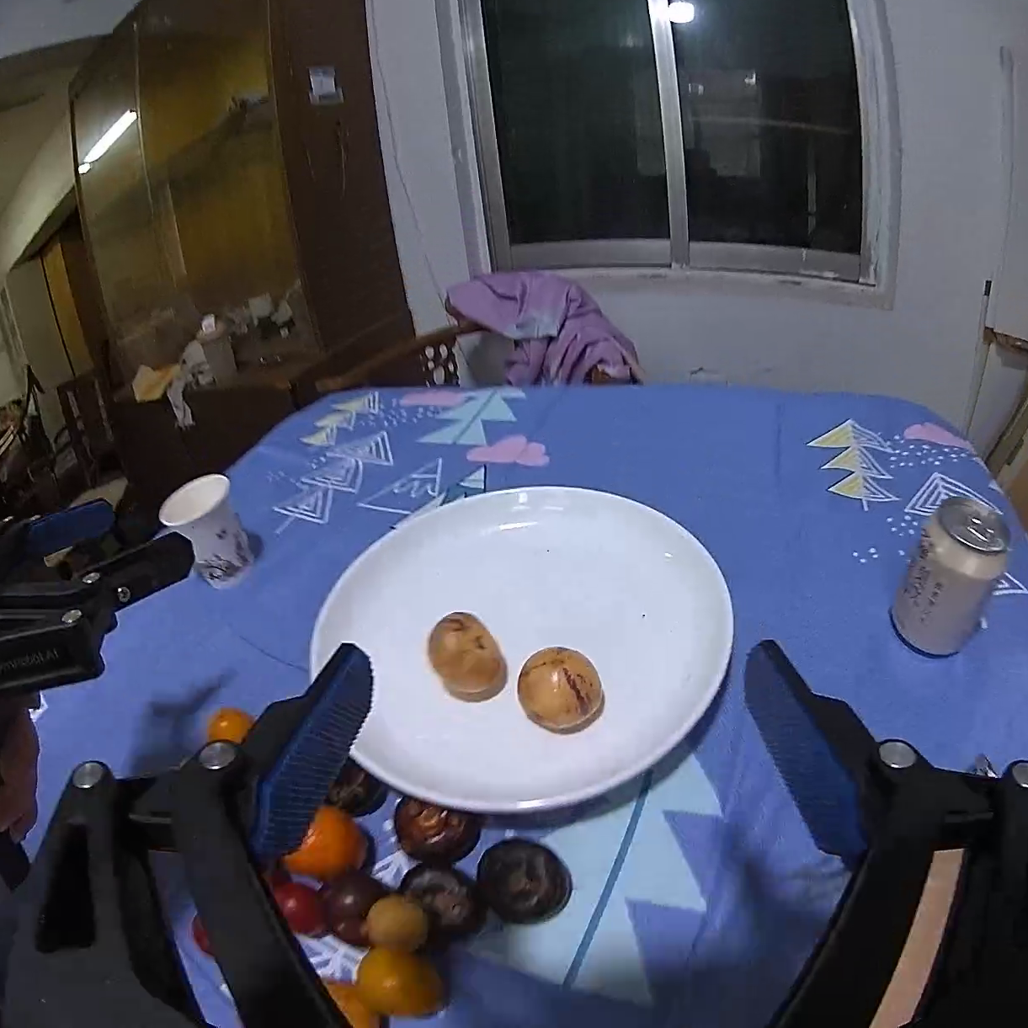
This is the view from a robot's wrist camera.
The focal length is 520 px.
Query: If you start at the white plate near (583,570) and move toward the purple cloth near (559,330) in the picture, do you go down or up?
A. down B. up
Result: B. up
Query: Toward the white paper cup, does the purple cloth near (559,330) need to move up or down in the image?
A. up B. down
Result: B. down
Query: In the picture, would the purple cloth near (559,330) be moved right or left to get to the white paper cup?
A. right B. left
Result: B. left
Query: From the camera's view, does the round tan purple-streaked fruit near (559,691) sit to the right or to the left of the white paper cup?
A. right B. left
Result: A. right
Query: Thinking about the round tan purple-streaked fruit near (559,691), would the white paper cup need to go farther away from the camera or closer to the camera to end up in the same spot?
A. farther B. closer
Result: B. closer
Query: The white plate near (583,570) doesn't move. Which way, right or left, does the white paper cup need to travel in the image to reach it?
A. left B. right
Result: B. right
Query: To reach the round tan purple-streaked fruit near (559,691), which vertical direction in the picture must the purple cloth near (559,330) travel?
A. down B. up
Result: A. down
